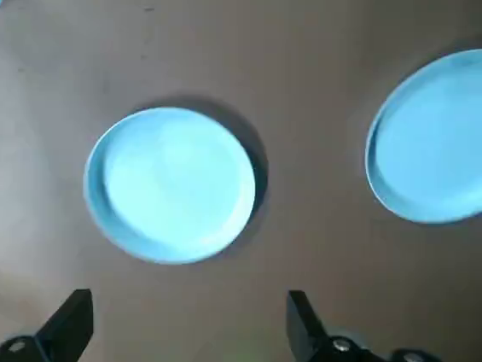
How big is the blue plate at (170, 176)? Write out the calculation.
True size ≈ 18.6 cm
Edges: (84, 185), (254, 185)
Size in the image = 254 - 84 = 170 px
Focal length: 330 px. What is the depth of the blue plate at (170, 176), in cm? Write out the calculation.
Depth = focal length * true size / size in the image = 330 * 18.6 / 170 = 36.1 cm
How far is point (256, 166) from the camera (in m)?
0.366
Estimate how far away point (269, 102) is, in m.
0.339
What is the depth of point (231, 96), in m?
0.337
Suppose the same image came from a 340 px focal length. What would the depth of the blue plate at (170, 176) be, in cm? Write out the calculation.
Depth = focal length * true size / size in the image = 340 * 18.6 / 170 = 37.2 cm
